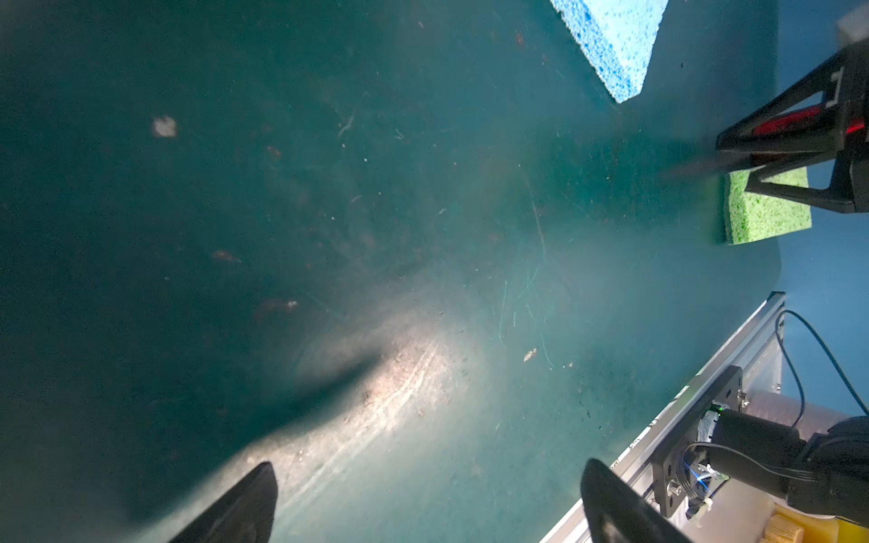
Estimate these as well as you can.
Q: Seen in the photo, is the light blue sponge at (613,27) positioned left or right of the green sponge at (758,217)?
1. left
2. right
A: 1. left
Q: In the photo, compared with the light blue sponge at (613,27), is the green sponge at (758,217) down or up?
1. down
2. up
A: 1. down
Q: Taking the light blue sponge at (613,27) as the reference, is the green sponge at (758,217) farther or closer from the camera's point of view?
1. farther
2. closer
A: 1. farther
